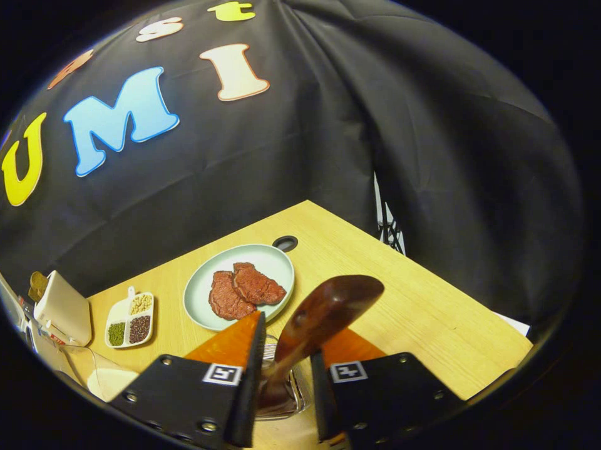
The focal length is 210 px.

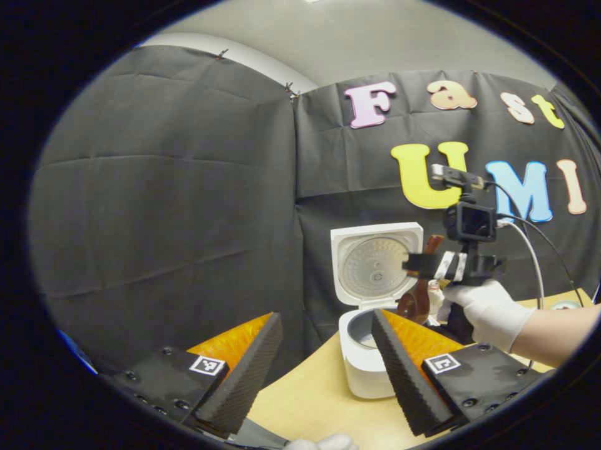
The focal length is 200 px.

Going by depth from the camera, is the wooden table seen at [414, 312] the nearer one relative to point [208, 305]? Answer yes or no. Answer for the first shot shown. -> yes
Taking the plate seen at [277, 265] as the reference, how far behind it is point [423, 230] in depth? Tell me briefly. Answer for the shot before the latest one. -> Roughly 23.8 centimeters farther from the camera.
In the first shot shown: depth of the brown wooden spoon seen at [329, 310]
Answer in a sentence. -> The camera is 6.7 centimeters from the brown wooden spoon seen at [329, 310].
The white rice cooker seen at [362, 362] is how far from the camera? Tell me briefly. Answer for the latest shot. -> Close to 29.7 centimeters.
